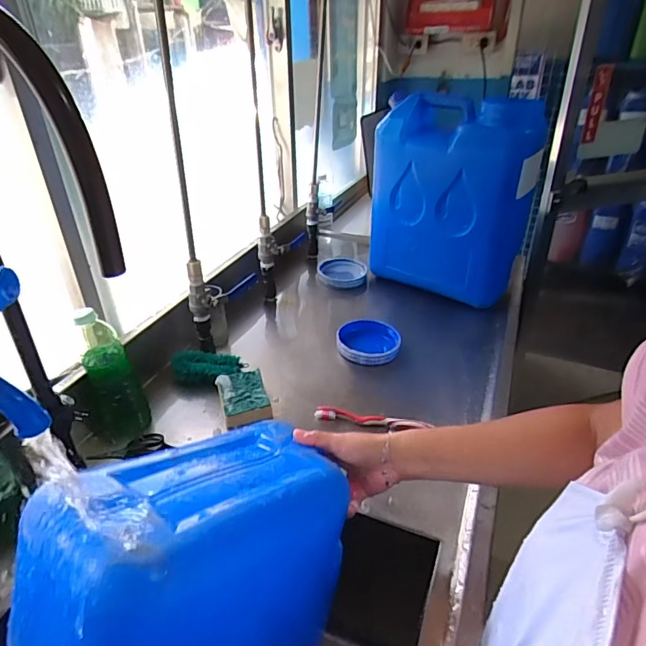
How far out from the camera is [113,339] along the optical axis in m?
0.73

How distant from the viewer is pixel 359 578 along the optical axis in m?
0.75

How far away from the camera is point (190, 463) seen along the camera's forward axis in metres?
0.47

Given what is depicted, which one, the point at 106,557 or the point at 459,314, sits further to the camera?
the point at 459,314

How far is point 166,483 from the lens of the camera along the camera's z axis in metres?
0.42

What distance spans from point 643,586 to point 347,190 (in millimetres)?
1721

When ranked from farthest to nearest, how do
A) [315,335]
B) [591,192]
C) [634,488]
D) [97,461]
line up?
1. [591,192]
2. [315,335]
3. [97,461]
4. [634,488]

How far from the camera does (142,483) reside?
41.3 centimetres

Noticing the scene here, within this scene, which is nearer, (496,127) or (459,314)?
(496,127)

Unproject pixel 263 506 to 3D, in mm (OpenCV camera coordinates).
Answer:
(-54, 166, 427)

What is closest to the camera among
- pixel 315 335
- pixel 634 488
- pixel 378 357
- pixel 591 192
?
pixel 634 488

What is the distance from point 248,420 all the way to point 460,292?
23.18 inches

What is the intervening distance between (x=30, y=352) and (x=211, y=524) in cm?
31.5

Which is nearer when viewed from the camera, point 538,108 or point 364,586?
point 364,586

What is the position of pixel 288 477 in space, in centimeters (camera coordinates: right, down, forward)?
(-3.5, 15.7, 47.7)

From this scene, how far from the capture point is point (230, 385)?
2.629 ft

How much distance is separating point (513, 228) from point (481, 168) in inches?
6.29

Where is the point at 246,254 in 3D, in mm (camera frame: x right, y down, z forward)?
(-178, -158, 1088)

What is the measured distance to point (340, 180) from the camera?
1.79 m

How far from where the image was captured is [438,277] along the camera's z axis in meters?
1.06

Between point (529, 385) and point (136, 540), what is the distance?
2258mm

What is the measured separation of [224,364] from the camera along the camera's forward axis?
0.84 m

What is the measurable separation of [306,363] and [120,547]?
2.012 ft
